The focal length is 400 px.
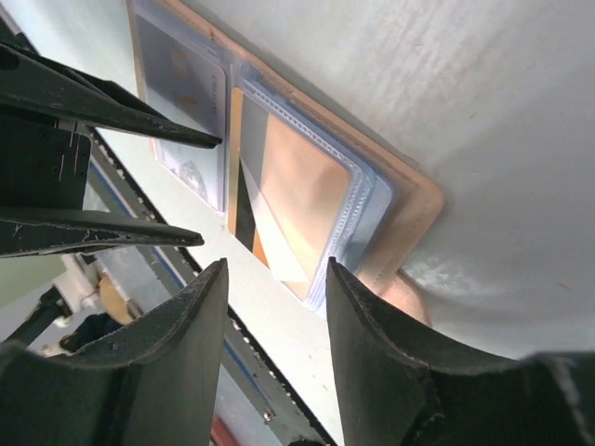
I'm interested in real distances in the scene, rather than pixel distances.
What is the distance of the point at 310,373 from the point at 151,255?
214 millimetres

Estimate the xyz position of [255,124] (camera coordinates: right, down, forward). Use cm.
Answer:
(-1.5, -3.5, 14.3)

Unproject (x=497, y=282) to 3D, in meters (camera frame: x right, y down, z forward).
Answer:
(0.056, 0.017, 0.114)

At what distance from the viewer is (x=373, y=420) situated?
0.077 m

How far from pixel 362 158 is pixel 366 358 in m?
0.062

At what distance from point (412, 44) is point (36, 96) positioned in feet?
0.419

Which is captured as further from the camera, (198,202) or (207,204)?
(198,202)

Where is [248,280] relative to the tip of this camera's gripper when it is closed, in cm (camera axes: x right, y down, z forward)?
(-2.3, 1.9, 10.3)

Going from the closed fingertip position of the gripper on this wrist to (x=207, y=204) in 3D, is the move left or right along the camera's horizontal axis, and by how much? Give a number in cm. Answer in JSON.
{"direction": "left", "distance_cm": 4.1}

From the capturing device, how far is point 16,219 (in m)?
0.141

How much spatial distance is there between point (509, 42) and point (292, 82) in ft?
0.224

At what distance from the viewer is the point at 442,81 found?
9.6 cm

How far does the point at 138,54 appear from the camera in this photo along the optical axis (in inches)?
7.57

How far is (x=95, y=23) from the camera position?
0.735 feet

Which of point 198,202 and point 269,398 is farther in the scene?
point 269,398

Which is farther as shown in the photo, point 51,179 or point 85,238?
point 51,179

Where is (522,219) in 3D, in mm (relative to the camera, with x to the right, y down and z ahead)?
(55, -1, 99)

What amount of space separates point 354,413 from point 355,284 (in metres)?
0.035

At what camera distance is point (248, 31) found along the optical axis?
135 millimetres

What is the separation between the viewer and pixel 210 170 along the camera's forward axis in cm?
19.1

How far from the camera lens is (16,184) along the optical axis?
166 mm

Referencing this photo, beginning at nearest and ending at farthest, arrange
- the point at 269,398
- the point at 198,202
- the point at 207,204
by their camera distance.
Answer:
the point at 207,204 < the point at 198,202 < the point at 269,398

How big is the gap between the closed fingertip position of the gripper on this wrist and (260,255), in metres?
0.044

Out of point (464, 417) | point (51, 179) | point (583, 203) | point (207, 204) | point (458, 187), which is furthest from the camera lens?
point (207, 204)

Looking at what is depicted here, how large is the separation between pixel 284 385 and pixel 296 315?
0.373 feet

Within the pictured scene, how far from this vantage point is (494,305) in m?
0.119

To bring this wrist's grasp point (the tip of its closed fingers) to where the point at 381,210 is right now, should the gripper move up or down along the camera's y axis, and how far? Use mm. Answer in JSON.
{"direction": "up", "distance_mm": 21}
